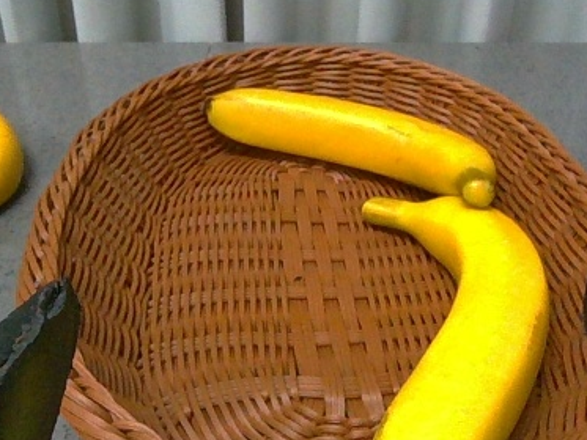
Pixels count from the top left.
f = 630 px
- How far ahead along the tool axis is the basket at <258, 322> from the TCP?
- approx. 5.4 in
